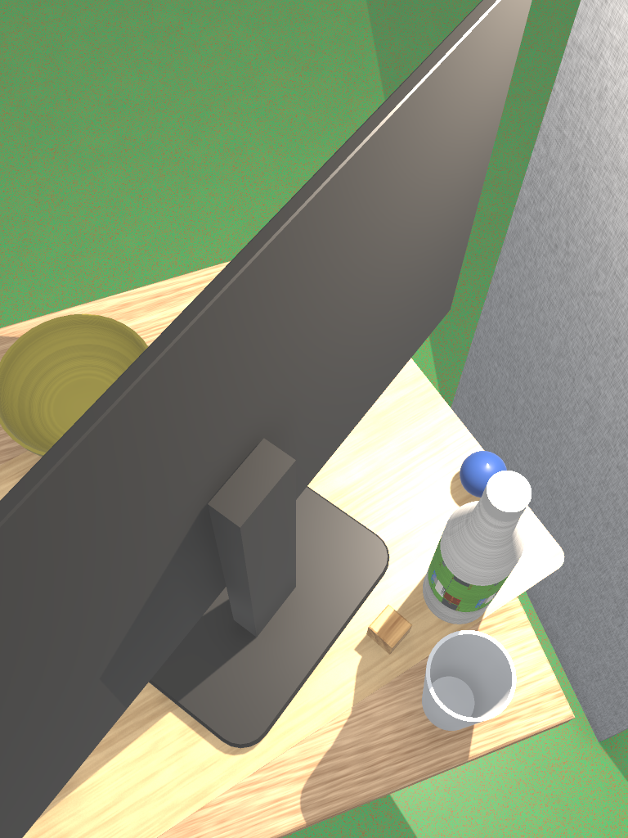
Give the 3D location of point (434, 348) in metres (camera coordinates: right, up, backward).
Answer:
(0.217, 0.127, -1.711)

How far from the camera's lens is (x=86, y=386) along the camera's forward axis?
0.92 metres

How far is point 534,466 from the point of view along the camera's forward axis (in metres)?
1.31

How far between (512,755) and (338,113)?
127.7 cm

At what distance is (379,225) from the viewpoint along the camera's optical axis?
0.55 meters

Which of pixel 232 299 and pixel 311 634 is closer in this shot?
pixel 232 299

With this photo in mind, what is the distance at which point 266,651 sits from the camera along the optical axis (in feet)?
2.63

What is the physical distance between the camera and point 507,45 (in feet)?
1.85

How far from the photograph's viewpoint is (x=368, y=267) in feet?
1.90

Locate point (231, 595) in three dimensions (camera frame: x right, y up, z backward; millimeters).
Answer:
(-65, -137, -740)

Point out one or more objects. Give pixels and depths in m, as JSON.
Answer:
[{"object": "cube", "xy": [388, 629], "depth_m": 0.796}, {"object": "cup", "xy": [467, 680], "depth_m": 0.794}]

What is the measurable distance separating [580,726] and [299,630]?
2.582 feet

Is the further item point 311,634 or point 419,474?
point 419,474

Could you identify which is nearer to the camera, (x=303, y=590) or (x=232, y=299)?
(x=232, y=299)

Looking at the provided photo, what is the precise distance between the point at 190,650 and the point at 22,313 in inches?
42.98

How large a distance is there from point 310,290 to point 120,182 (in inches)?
57.34

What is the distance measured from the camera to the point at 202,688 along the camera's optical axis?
78.8cm

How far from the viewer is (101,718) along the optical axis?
649 mm
